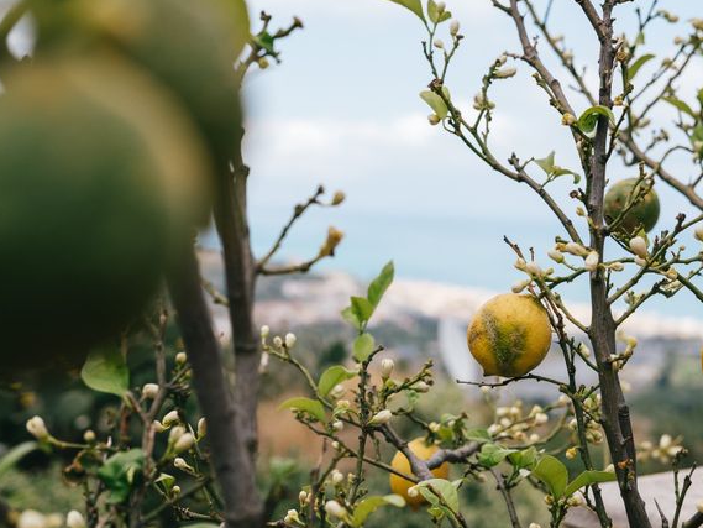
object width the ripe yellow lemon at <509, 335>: 0.07 m
